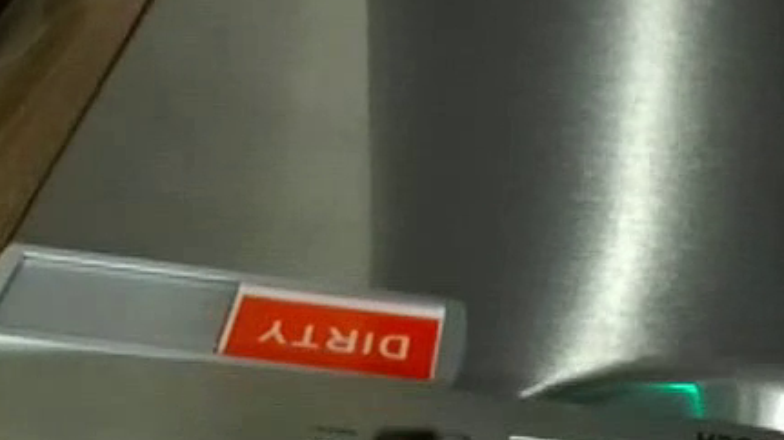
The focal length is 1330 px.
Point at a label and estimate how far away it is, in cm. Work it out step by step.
Location: (319, 331)
Edges: (227, 320), (436, 345)
Apparent span = √((436 - 227)² + (345 - 320)²) = 210 px
Real span ≈ 7.7 cm
Distance from the camera = focal length × real span / apparent span = 1330 × 7.7 / 210 = 48.8 cm
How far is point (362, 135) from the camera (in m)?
0.59
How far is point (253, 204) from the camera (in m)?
0.55
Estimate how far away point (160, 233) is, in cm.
52.4
